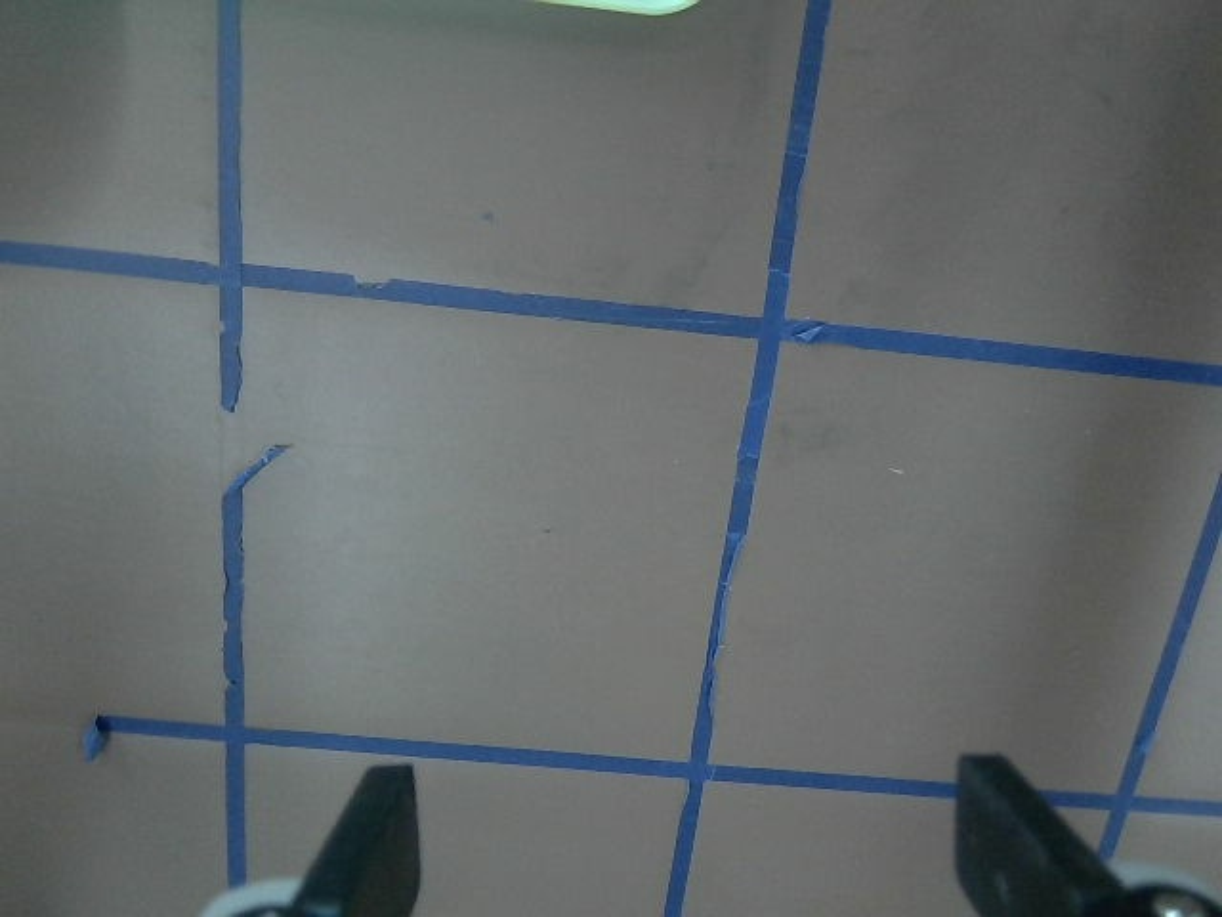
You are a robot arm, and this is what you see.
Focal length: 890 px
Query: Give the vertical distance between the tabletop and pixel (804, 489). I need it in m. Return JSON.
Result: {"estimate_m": 0.000}
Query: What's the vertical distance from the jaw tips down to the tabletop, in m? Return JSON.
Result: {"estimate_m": 0.267}
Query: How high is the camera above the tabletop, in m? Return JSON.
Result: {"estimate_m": 0.403}
